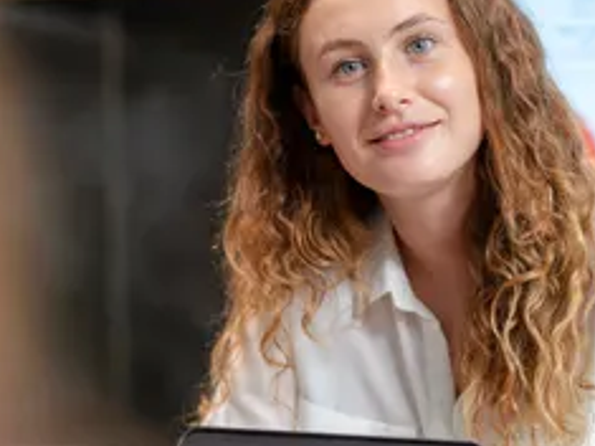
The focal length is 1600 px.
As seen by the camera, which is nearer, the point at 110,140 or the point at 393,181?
the point at 393,181

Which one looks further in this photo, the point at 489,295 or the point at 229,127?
the point at 229,127

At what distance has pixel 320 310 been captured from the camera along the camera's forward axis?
5.42 feet

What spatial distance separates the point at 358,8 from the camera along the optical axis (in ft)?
5.18

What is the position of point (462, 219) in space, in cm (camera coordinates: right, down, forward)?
(17, 0, 163)

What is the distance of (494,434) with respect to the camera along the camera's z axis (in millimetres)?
1495

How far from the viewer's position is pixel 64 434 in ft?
1.27

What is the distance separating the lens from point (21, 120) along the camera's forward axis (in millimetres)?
379

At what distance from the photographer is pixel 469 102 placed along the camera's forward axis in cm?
159

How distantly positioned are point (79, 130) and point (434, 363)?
4.61 feet

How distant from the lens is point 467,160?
1603 millimetres

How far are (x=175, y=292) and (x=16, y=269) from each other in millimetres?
2489

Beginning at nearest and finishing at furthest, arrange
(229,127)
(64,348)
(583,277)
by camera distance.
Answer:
1. (64,348)
2. (583,277)
3. (229,127)

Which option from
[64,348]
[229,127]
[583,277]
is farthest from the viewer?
[229,127]

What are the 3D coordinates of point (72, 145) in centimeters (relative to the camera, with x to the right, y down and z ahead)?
(-39, -13, 284)

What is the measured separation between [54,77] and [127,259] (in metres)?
0.34

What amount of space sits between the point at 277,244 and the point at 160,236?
116cm

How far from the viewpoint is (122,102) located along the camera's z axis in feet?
9.27

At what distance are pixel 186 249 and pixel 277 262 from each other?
1.15 metres

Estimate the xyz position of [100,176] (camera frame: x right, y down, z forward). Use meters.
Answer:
(-0.34, -0.08, 2.84)

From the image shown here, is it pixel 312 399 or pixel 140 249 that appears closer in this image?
pixel 312 399

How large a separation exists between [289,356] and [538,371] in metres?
0.27

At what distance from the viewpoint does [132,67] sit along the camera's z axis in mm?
2812
